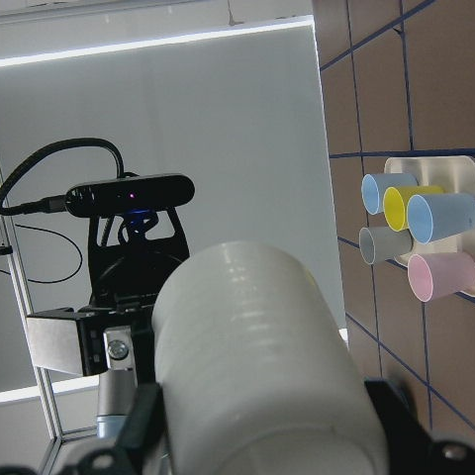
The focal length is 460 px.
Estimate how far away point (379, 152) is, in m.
0.99
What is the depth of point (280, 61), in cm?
221.9
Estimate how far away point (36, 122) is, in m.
2.17
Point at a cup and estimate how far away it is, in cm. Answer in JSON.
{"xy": [438, 274], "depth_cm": 69.5}
